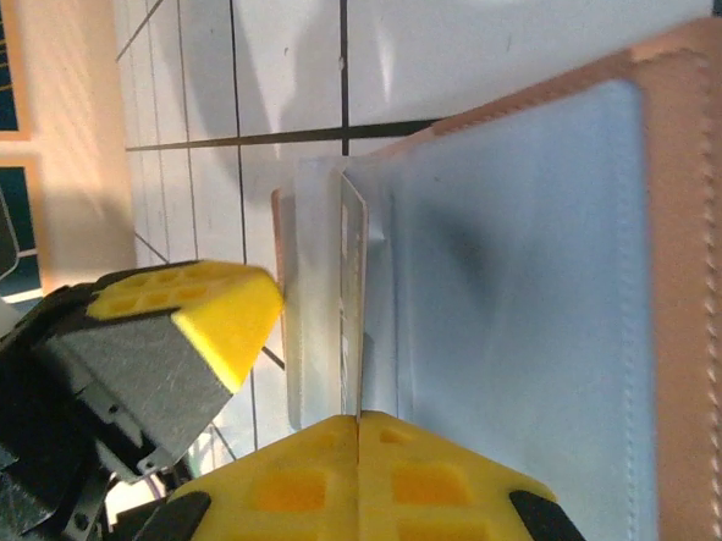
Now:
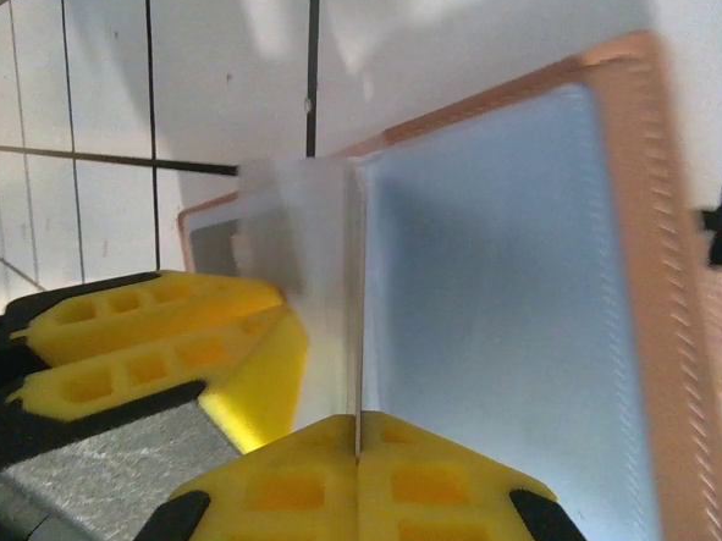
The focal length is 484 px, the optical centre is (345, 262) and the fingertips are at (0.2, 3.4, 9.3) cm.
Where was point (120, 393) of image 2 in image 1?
[136, 309]
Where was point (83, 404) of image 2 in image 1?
[115, 313]
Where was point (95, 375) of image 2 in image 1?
[128, 301]
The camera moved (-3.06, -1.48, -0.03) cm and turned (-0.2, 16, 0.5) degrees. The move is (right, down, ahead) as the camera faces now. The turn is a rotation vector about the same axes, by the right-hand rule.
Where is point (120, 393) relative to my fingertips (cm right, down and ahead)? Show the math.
Same point in image 1: (136, 309)
Lens distortion: small
Without the rotation = (136, 309) rotated by (0.2, -16, -0.5) degrees = (-51, 319)
Disparity in x = -51 - 120 = -171 px
Pixels from centre = -51 - 345 = -396 px
Depth = (focal length × move right - pixels from centre × move ahead) / disparity = (484 × (-3.06) - (-396) × (-0.03)) / (-171) = (-1481.04 - 11.88) / (-171) = -1492.92 / (-171) = 8.7 cm
Right of the camera = (x - centre x) × depth / focal length = (120 - 345) × 8.7 / 484 = -4.0 cm
Down from the camera = (y - centre y) × depth / focal length = (393 - 262) × 8.7 / 484 = 2.4 cm
Offset = (right, down, depth) - fingertips = (-4.0, 2.4, 8.7) - (0.2, 3.4, 9.3) = (-4.2, -1.0, -0.6) cm
Is that point where the fingertips would close? maybe
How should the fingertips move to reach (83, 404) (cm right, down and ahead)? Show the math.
Same point in image 1: (115, 313)
Lens distortion: small
Without the rotation = (115, 313) rotated by (0.2, -16, -0.5) degrees = (-81, 325)
Disparity in x = -81 - 83 = -164 px
Pixels from centre = -81 - 345 = -426 px
Depth = (focal length × move right - pixels from centre × move ahead) / disparity = (484 × (-3.06) - (-426) × (-0.03)) / (-164) = (-1481.04 - 12.78) / (-164) = -1493.82 / (-164) = 9.1 cm
Right of the camera = (x - centre x) × depth / focal length = (83 - 345) × 9.1 / 484 = -4.9 cm
Down from the camera = (y - centre y) × depth / focal length = (404 - 262) × 9.1 / 484 = 2.7 cm
Offset = (right, down, depth) - fingertips = (-4.9, 2.7, 9.1) - (0.2, 3.4, 9.3) = (-5.1, -0.7, -0.2) cm
Is that point where the fingertips would close? no
